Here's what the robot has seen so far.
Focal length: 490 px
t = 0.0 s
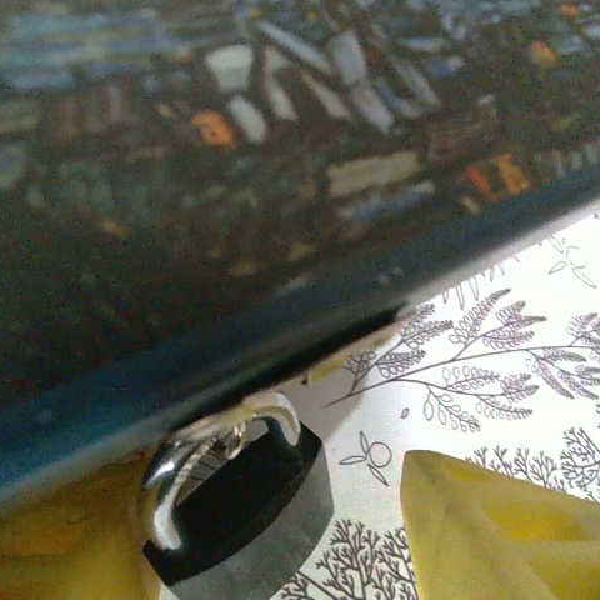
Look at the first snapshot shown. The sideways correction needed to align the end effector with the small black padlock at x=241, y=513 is 0.7 cm to the left.
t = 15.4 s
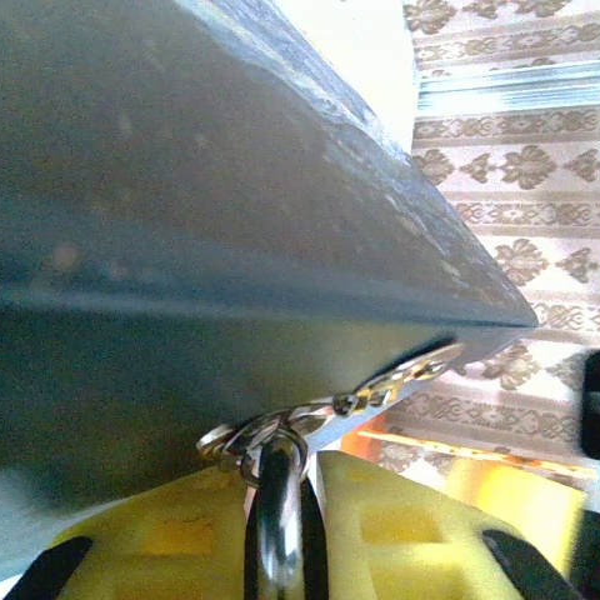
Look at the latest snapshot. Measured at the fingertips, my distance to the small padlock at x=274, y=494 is 2.9 cm.
